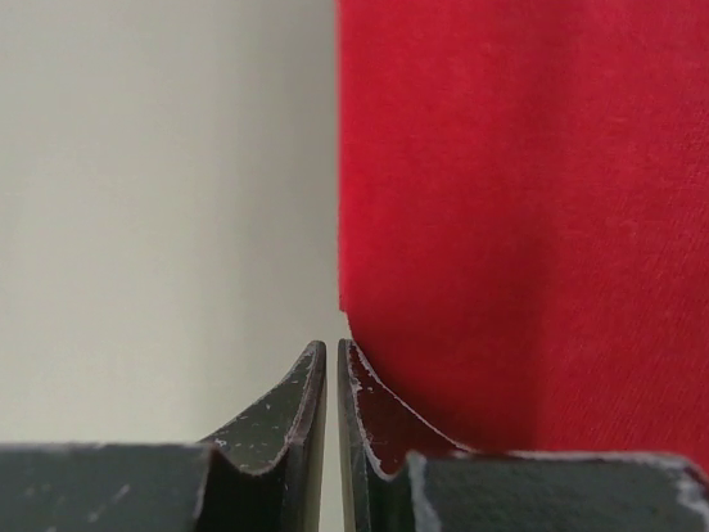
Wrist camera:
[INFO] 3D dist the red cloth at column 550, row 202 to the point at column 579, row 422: 2.4 inches
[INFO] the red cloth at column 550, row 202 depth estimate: 5.5 inches
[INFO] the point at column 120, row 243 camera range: 8.4 inches
